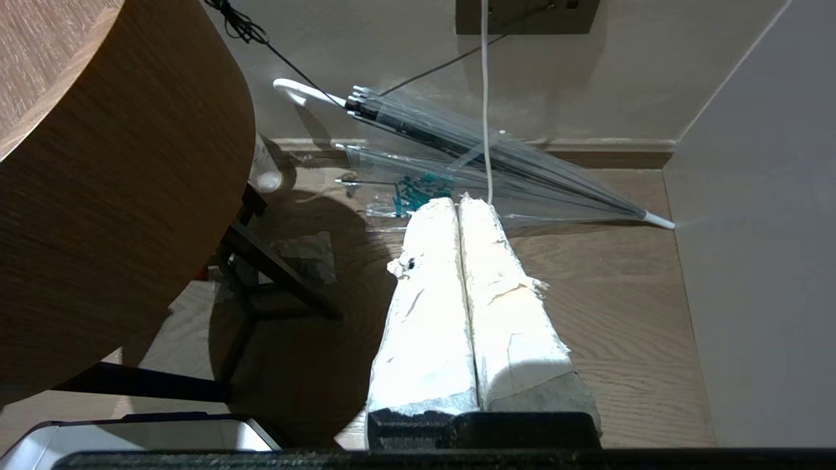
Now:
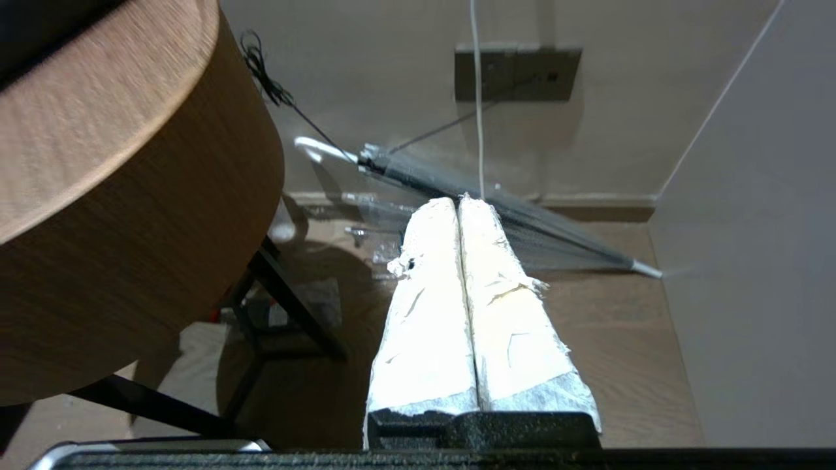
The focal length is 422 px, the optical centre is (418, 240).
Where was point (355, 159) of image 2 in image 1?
[342, 103]
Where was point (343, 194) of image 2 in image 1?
[332, 141]
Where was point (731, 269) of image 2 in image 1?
[757, 228]
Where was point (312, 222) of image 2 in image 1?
[300, 170]
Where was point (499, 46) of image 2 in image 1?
out of view
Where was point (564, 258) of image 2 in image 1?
[572, 209]
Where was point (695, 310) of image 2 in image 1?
[709, 267]
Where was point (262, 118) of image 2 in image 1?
[220, 69]
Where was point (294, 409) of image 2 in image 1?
[290, 369]
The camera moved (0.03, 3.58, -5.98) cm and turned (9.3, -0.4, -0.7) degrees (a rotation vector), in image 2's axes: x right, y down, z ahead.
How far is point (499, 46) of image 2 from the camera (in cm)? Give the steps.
Match in image 1: out of view, so can't triangulate
Depth by eye ≈ 57.7 cm
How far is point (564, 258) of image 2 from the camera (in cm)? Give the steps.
Match in image 1: (572, 209)
Lens distortion: small
Corrected for the turn = (572, 209) rotated by (-9.3, 0.4, 0.7) degrees = (576, 280)
Disparity in y = 280 - 258 = 22 px
Pixels from centre = 280 - 240 = 40 px
Depth = (focal length * move down - pixels from centre * move ahead) / disparity = (422 * 3.58 - 40 * (-5.98)) / 22 = (1510.76 - (-239.2)) / 22 = 1749.96 / 22 = 79.5 cm
